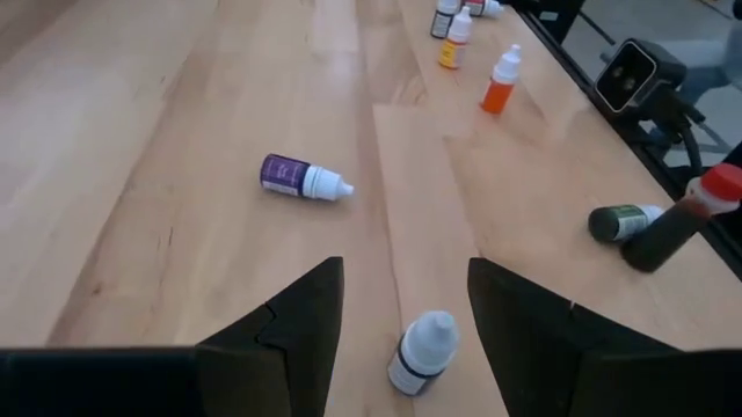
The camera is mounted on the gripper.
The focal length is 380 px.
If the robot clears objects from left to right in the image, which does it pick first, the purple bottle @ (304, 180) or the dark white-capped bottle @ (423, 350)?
the purple bottle
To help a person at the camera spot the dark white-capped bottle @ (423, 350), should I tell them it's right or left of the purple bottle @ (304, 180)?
right
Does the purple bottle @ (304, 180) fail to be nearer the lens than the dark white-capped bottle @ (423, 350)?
yes
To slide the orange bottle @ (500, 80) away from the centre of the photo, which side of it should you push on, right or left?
left
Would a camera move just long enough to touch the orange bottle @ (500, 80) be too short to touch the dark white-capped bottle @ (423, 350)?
no
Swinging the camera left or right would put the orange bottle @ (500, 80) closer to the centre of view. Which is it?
right
